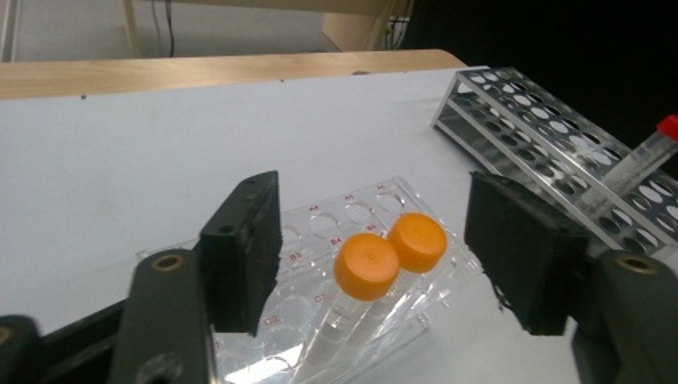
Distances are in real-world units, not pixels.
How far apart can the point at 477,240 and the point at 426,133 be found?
1.063ft

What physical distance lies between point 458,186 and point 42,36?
6.652 feet

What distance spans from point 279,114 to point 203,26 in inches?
77.31

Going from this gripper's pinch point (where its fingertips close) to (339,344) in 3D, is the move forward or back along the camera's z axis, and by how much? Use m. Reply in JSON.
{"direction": "forward", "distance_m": 0.037}

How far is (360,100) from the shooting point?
1.398 feet

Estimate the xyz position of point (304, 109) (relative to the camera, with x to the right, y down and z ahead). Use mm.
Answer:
(-38, -91, 384)

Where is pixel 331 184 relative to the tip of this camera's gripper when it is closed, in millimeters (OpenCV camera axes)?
(-16, -9, 202)

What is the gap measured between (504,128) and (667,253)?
0.564 feet

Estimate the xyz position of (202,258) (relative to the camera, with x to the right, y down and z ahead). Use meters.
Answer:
(-0.028, 0.014, 0.072)

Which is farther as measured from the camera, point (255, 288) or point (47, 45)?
point (47, 45)

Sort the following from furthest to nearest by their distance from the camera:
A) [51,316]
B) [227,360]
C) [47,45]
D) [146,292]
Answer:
[47,45] → [51,316] → [227,360] → [146,292]

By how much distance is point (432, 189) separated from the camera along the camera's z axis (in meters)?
0.342

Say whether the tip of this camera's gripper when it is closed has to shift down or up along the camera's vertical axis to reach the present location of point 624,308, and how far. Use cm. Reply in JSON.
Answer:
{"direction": "down", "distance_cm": 1.7}

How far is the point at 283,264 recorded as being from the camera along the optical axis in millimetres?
165

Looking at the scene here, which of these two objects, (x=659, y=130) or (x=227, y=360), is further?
(x=659, y=130)

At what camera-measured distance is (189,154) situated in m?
0.298

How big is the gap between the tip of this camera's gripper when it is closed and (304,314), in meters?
0.070

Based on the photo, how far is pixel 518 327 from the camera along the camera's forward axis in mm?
255

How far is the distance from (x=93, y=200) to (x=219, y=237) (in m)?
0.229

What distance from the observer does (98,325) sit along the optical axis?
2.47 inches

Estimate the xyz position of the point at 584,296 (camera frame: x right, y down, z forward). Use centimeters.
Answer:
(4.9, 2.1, 6.9)

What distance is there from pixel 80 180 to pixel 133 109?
0.309ft

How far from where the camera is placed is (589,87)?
3.095 ft

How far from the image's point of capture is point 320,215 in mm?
193

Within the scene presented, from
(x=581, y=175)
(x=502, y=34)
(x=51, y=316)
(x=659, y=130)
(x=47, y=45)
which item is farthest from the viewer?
(x=47, y=45)

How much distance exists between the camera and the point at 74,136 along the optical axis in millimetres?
280
